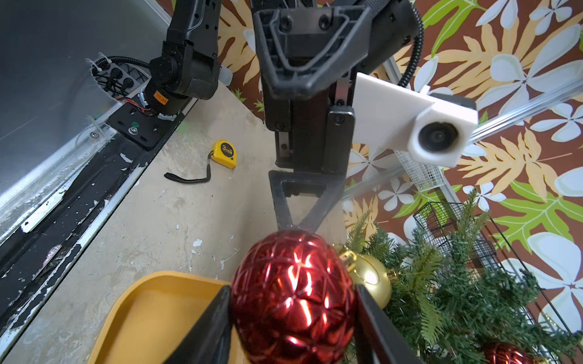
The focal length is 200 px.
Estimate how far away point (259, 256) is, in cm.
8.2
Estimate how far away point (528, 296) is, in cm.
24.1
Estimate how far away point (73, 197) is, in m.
0.260
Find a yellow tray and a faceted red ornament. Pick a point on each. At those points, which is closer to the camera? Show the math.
Yellow tray: pixel (152, 316), depth ≈ 26.8 cm
Faceted red ornament: pixel (292, 294), depth ≈ 7.1 cm
Compare the depths: 7.1 < 26.8
Closer: faceted red ornament
